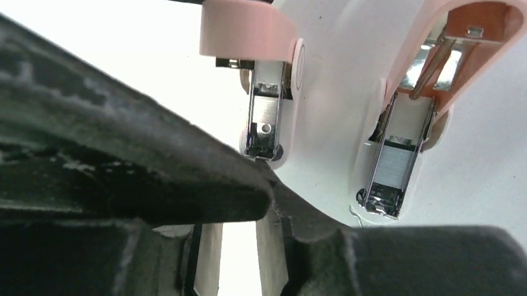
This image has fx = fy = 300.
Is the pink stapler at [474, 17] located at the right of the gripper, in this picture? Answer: yes
